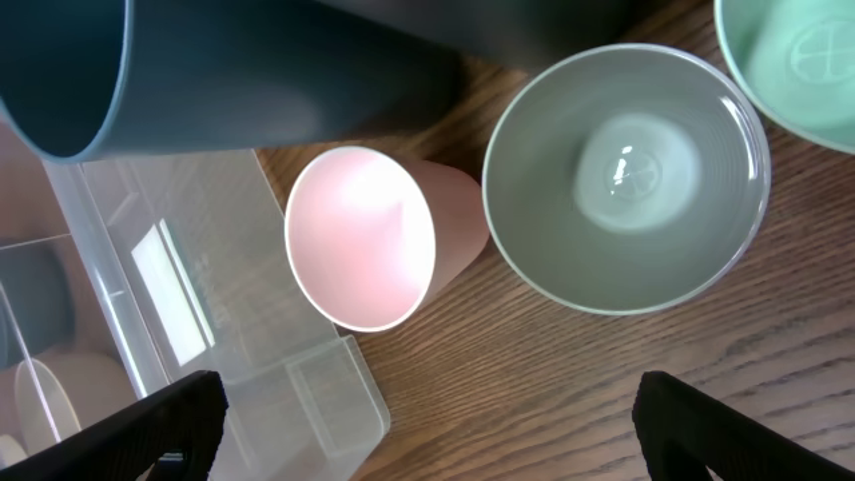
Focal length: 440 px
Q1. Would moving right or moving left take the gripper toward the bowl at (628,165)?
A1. right

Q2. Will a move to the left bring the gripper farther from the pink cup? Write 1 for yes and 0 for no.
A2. 0

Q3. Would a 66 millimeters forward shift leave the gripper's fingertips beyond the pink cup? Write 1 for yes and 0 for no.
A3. 0

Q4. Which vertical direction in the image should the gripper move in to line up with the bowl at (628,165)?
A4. up

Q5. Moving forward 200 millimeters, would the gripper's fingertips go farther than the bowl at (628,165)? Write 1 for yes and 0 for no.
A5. 1

